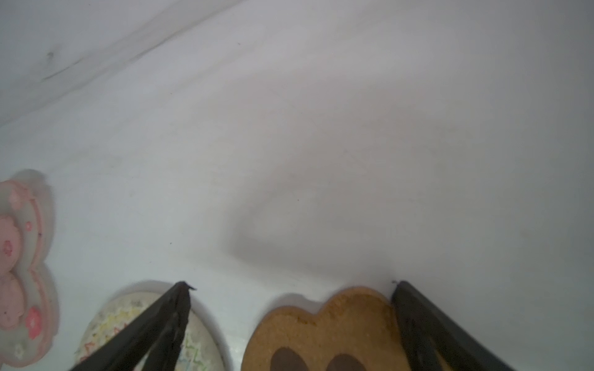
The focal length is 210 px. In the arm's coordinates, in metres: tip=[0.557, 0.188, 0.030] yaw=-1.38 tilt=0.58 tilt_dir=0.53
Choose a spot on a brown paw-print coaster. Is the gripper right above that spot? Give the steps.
Brown paw-print coaster: pixel (347, 338)
Going straight down, the gripper lands at: (292, 281)
Offset right in the picture ≈ 0.028 m
Offset up in the picture ≈ -0.021 m
Picture right, in the arm's axes = (cos(yaw), sin(yaw)) = (cos(-1.38), sin(-1.38)) = (0.190, -0.982)
Picture up, in the arm's axes = (-sin(yaw), cos(yaw)) = (0.982, 0.190)
Move = offset right × picture right + offset up × picture up = 0.028 × (0.190, -0.982) + (-0.021) × (0.982, 0.190) = (-0.015, -0.031) m
New position = tip + move = (0.557, 0.188) + (-0.015, -0.031) = (0.542, 0.157) m
Length of the move = √((-0.015)² + (-0.031)²) = 0.034 m
Lined up (within 0.02 m)? 0.034 ≥ 0.02, so no
